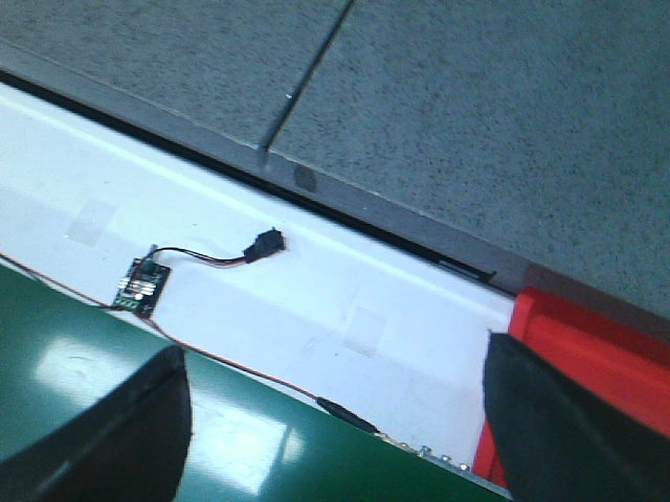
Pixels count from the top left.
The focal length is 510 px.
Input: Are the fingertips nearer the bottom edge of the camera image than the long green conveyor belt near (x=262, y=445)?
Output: No.
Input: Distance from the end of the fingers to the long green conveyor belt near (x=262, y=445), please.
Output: 27.2 cm.
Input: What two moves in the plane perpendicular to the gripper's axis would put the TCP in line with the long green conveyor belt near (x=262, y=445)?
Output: Left by 5.1 cm / down by 19.0 cm.
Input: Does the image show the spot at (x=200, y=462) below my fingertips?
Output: Yes.
